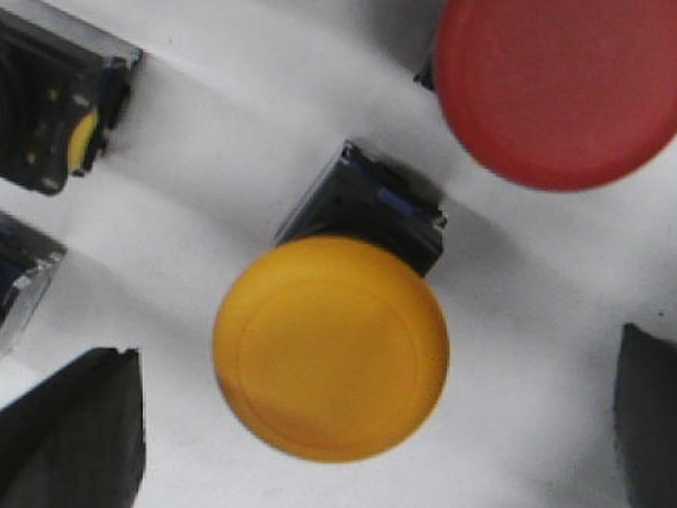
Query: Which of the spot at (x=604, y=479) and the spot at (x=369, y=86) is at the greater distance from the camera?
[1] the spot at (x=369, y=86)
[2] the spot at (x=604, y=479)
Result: 2
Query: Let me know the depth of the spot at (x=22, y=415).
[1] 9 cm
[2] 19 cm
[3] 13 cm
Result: 1
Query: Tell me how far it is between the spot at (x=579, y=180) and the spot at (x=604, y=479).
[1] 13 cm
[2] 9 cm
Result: 1
